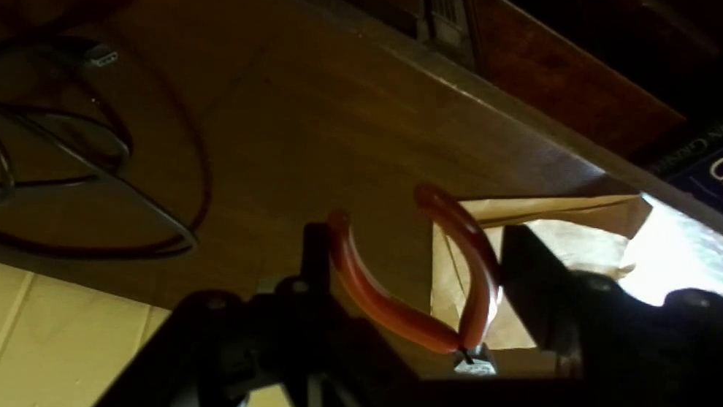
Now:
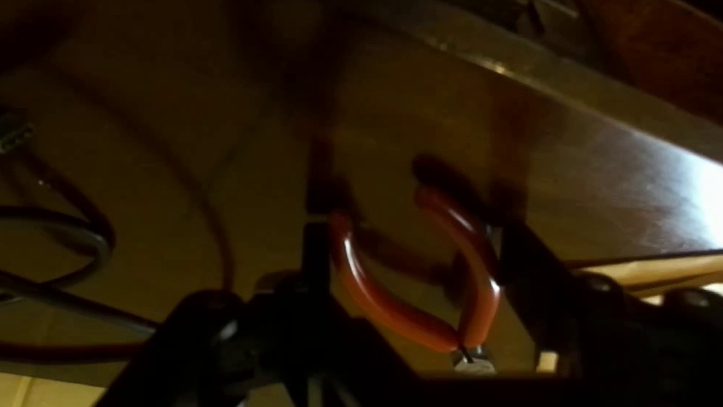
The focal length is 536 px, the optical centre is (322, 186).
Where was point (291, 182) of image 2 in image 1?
[262, 118]
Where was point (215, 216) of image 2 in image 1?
[206, 140]
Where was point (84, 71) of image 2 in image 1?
[139, 27]
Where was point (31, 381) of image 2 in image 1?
[33, 278]
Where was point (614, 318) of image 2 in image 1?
on the gripper
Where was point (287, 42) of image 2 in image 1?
[270, 22]
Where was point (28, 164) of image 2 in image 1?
[83, 87]
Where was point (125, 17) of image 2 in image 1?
out of view
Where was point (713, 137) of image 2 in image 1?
[528, 113]
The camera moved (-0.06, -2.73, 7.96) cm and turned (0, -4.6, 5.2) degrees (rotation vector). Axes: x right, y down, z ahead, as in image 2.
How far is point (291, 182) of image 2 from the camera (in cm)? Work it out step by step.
In image 1: (262, 118)
Lens distortion: small
With the camera's turn undone = (262, 118) rotated by (0, 4.6, -5.2) degrees = (299, 122)
Shift in y = 122 - 182 = -60 px
Pixels from centre = 122 - 186 = -64 px
Depth = (focal length * move down - pixels from centre * move ahead) / shift = (536 * (-2.73) - (-64) * 7.96) / (-60) = (-1463.28 - (-509.44)) / (-60) = -953.84 / (-60) = 15.9 cm
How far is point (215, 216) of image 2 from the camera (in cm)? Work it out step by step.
In image 1: (206, 140)
Lens distortion: small
With the camera's turn undone = (206, 140) rotated by (0, 4.6, -5.2) degrees = (247, 149)
Shift in y = 149 - 216 = -67 px
Pixels from centre = 149 - 186 = -37 px
Depth = (focal length * move down - pixels from centre * move ahead) / shift = (536 * (-2.73) - (-37) * 7.96) / (-67) = (-1463.28 - (-294.52)) / (-67) = -1168.76 / (-67) = 17.4 cm
